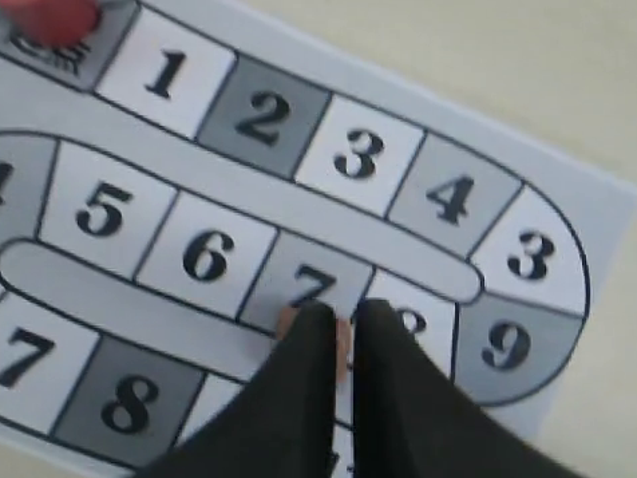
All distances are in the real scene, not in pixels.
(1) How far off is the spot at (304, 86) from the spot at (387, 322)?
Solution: Around 202 millimetres
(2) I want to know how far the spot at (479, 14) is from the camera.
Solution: Around 302 millimetres
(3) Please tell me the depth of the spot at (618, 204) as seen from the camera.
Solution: Around 304 millimetres
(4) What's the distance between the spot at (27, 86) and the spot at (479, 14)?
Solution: Around 204 millimetres
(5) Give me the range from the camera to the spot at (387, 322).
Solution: Around 106 millimetres
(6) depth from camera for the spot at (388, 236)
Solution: Around 291 millimetres
